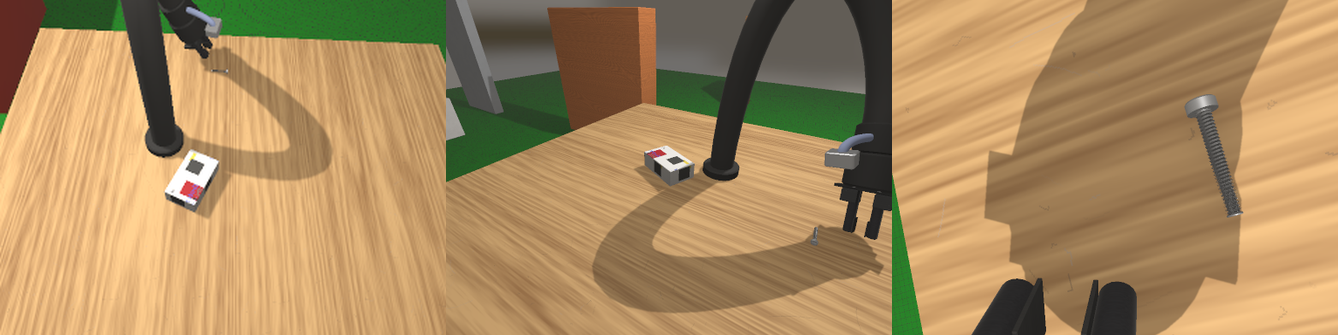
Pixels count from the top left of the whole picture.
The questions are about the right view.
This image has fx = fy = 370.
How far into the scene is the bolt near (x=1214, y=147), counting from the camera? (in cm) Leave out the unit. 12.5
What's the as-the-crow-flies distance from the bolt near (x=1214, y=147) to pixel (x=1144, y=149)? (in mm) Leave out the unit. 28
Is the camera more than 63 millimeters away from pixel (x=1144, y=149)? Yes.
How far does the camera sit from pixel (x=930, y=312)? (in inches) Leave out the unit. 6.6
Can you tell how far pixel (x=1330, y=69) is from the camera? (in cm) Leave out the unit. 12.3
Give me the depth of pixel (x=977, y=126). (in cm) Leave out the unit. 16.7
